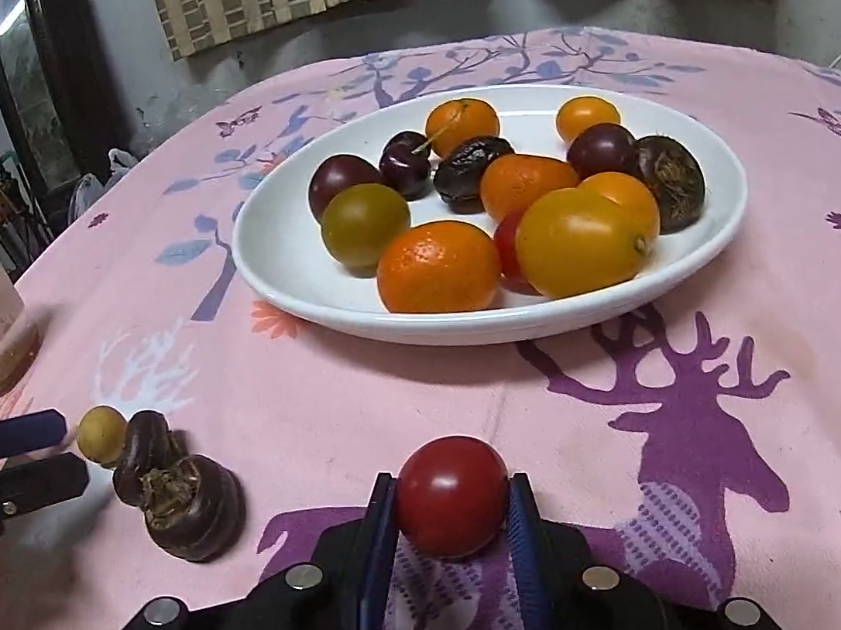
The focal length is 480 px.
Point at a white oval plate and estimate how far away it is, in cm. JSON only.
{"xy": [280, 254], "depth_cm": 21.7}
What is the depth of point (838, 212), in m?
0.19
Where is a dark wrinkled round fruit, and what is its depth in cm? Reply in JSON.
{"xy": [336, 174], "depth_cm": 21.3}
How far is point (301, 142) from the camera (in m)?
0.36
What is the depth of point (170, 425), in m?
0.18
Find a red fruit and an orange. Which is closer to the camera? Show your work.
Red fruit: pixel (452, 484), depth ≈ 11.3 cm
Orange: pixel (444, 265), depth ≈ 14.8 cm
Depths: 11.3 < 14.8
Closer to the camera: red fruit
